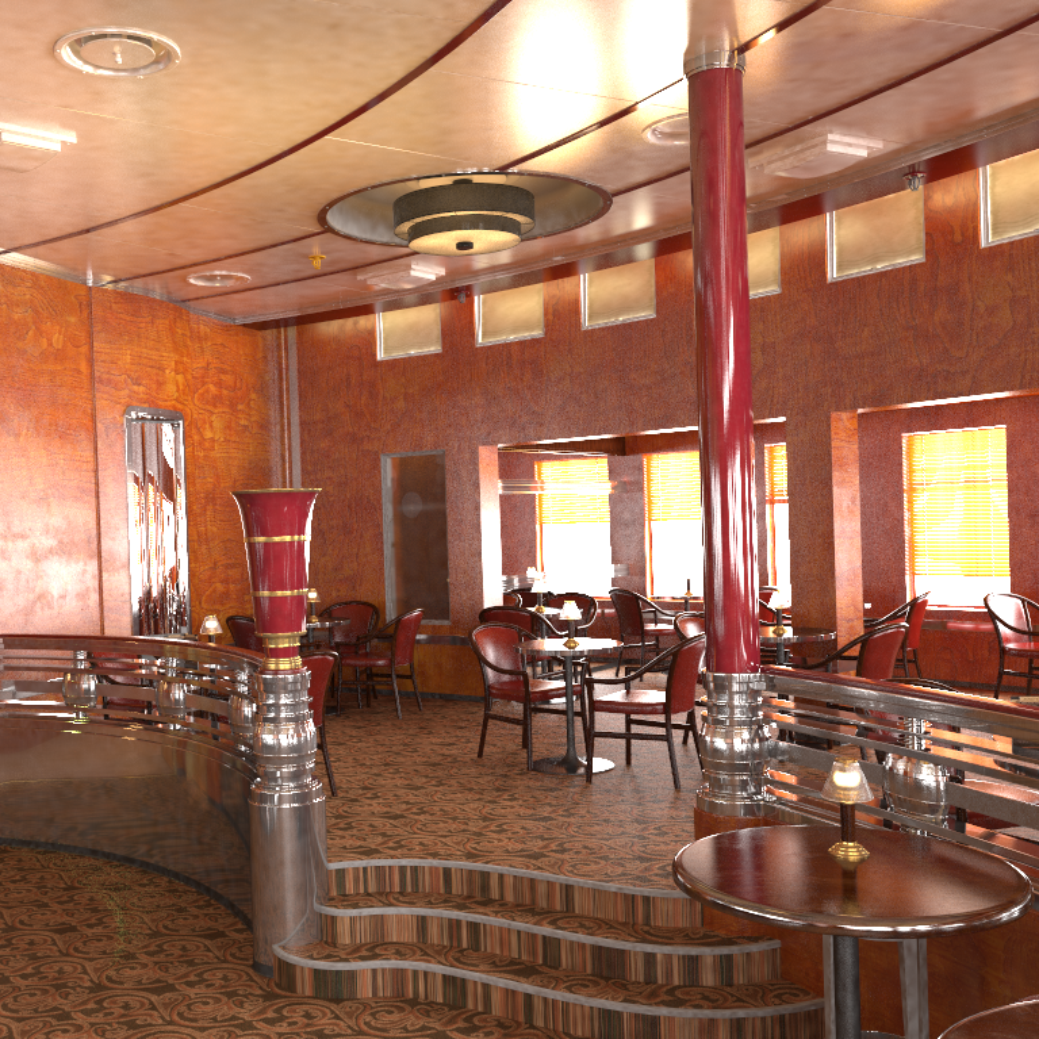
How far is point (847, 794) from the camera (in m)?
3.08
